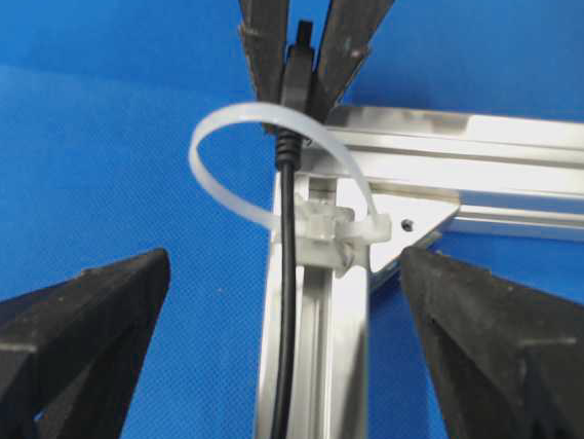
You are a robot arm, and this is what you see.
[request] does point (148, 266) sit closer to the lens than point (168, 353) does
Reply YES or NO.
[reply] YES
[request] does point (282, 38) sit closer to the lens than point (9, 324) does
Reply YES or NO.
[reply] NO
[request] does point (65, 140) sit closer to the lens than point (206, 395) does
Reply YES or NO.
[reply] NO
